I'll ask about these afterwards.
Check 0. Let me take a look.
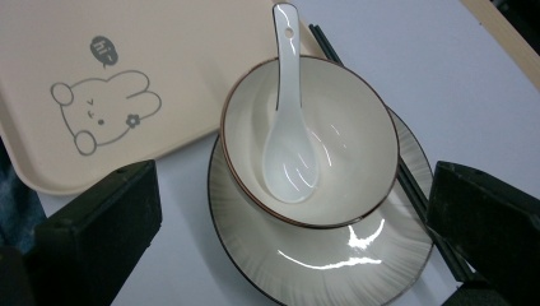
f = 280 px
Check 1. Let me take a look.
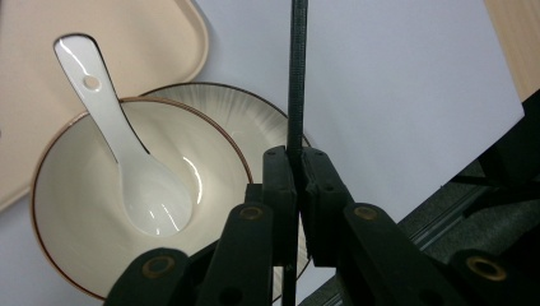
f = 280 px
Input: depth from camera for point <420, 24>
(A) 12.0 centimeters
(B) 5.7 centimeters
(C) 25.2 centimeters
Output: C
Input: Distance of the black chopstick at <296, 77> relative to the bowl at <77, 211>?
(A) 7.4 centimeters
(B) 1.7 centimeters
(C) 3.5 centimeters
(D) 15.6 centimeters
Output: D
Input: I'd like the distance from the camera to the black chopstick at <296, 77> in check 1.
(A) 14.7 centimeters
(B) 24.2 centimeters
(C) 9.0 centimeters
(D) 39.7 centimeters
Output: C
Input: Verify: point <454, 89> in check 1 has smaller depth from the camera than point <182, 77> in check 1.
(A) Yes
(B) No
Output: B
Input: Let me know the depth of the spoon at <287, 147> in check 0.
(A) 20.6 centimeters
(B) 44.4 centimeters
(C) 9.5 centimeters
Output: A
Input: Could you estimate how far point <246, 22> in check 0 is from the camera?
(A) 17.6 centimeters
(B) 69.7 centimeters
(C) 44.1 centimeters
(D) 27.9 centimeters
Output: D
